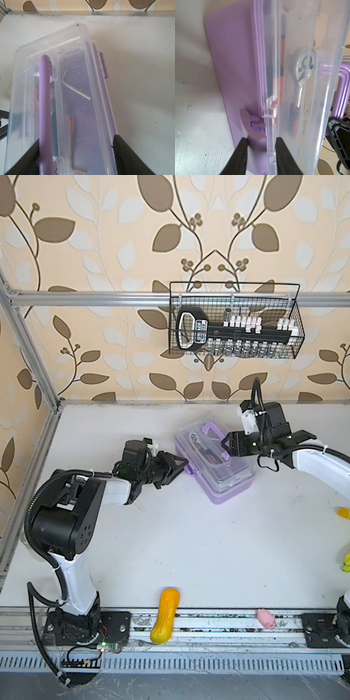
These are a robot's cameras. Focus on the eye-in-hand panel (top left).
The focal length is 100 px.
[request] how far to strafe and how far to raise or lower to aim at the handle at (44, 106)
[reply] Shift 0.030 metres left and 0.033 metres up.
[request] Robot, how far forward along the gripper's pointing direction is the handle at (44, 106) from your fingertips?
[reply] It's 0.008 metres.
